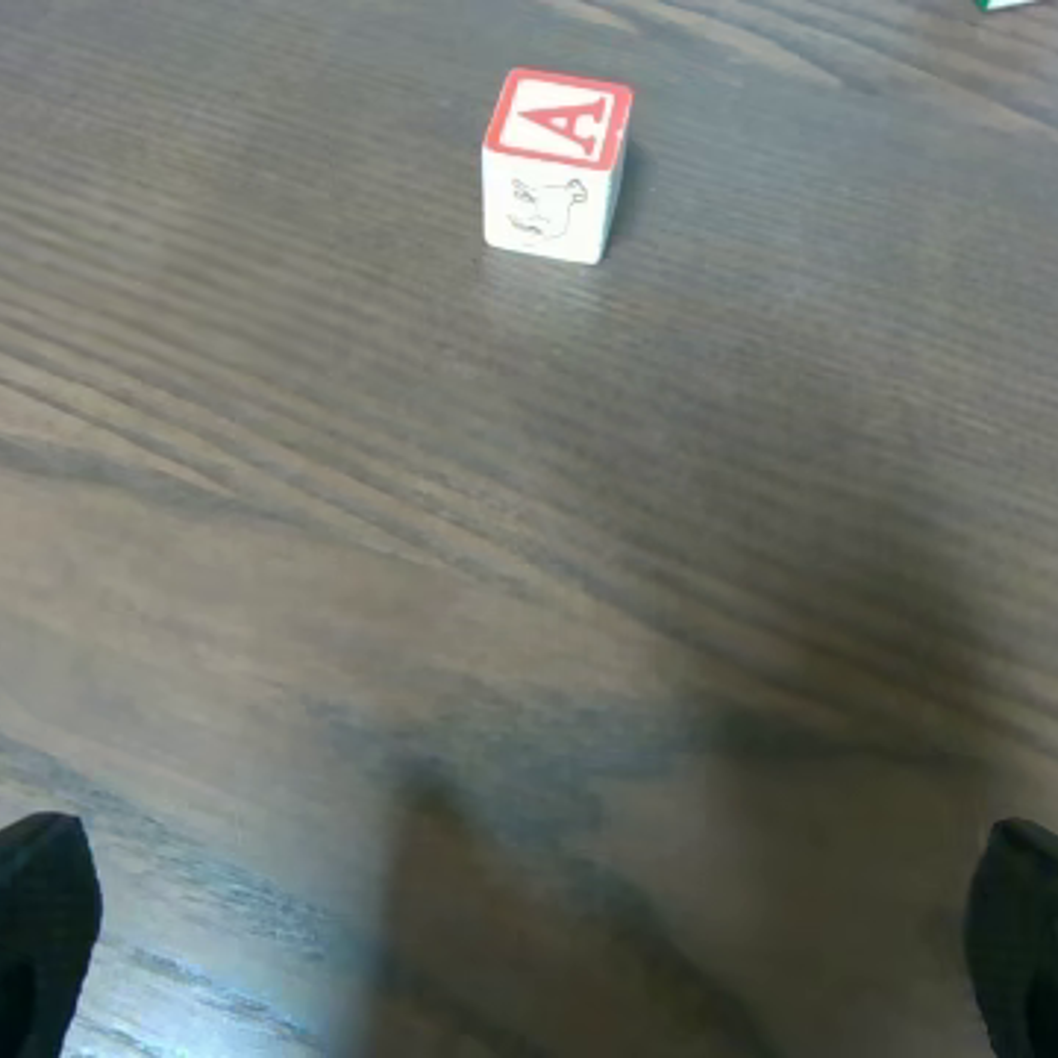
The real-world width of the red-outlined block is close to thirty millimetres.
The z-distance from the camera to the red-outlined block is two hundred twenty-one millimetres.
